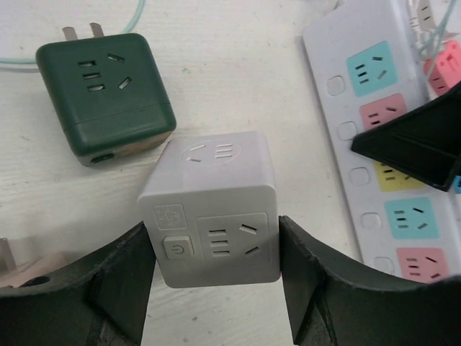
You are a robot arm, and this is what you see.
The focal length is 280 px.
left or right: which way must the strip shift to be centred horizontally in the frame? left
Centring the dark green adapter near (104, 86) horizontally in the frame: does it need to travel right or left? right
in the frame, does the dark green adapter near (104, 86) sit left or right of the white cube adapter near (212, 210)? left
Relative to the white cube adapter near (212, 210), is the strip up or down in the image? up
